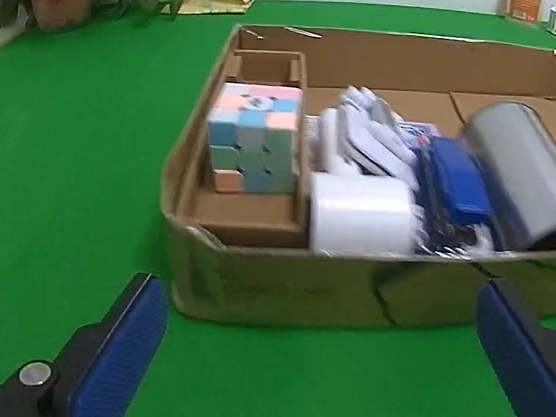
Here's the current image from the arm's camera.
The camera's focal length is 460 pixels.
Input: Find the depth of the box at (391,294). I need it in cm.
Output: The box at (391,294) is at a depth of 26.8 cm.
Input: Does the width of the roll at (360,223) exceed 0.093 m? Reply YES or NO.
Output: NO.
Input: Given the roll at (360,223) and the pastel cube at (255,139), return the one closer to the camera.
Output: For the roll at (360,223) versus the pastel cube at (255,139), closer to the camera is the roll.
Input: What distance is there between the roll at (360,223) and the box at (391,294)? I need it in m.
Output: A straight line from the roll at (360,223) to the box at (391,294) would be 0.054 m long.
